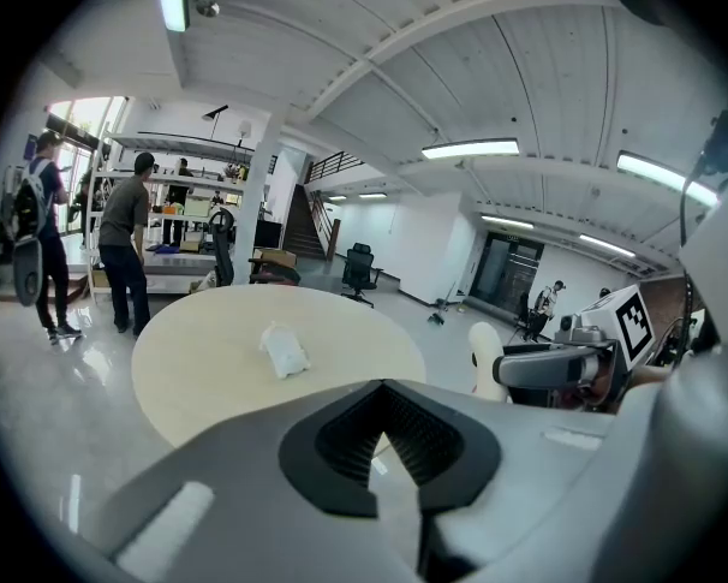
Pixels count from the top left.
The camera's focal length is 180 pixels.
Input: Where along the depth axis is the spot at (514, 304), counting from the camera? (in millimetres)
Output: 4592 millimetres.
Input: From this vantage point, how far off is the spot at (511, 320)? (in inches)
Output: The camera is 175.4 inches from the spot at (511, 320).
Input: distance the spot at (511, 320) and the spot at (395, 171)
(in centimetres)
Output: Looks like 520.8 centimetres.
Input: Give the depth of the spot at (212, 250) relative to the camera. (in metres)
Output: Close to 1.878 metres.
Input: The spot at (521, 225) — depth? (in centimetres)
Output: Estimated at 322.0 centimetres.
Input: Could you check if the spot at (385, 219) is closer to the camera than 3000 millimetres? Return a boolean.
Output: false
